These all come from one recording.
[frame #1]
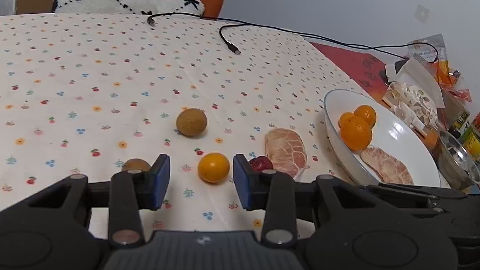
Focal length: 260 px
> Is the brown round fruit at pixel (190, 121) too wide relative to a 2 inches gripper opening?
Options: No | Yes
No
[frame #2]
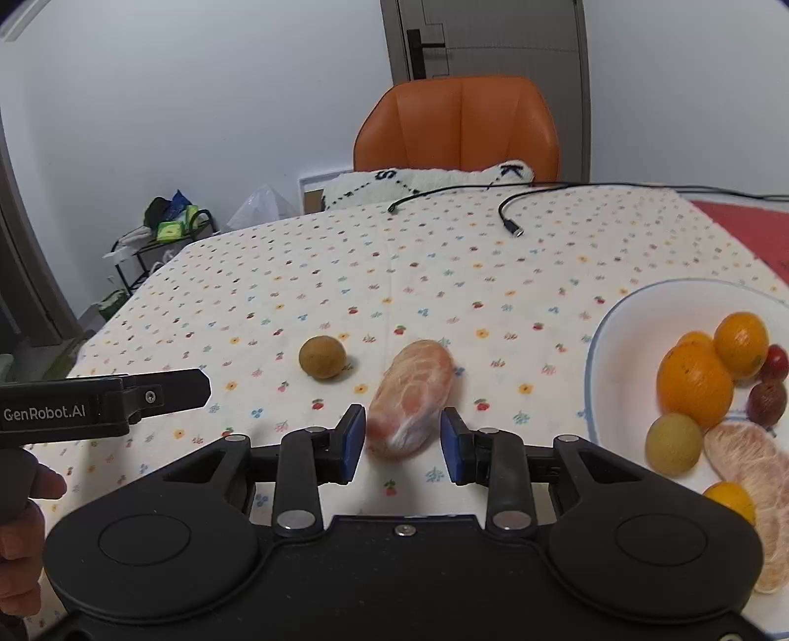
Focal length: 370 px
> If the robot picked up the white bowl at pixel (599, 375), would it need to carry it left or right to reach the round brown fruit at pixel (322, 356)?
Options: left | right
left
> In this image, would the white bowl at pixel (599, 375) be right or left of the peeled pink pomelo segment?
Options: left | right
right
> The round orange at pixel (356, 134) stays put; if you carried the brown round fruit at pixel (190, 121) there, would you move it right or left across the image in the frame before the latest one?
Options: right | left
right
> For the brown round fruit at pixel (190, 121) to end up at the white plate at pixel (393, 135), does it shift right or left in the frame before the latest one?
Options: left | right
right
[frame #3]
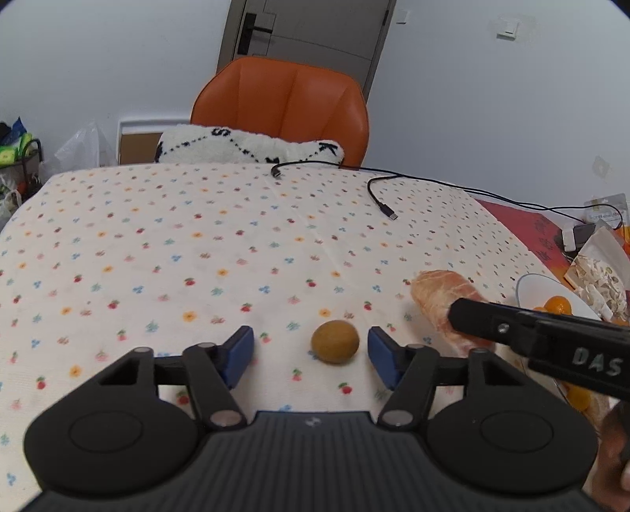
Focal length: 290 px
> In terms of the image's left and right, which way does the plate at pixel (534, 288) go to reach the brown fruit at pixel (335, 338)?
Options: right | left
left
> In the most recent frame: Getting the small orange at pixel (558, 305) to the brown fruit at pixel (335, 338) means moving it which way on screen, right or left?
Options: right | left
left
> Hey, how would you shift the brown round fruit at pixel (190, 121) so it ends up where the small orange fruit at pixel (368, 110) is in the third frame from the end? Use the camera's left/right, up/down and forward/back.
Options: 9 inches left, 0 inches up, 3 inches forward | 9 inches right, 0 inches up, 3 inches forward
9 inches right, 0 inches up, 3 inches forward
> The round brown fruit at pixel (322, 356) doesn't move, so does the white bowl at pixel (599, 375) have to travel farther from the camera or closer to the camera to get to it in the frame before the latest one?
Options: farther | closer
farther
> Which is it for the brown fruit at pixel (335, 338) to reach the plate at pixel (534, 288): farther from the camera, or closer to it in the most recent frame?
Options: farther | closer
farther
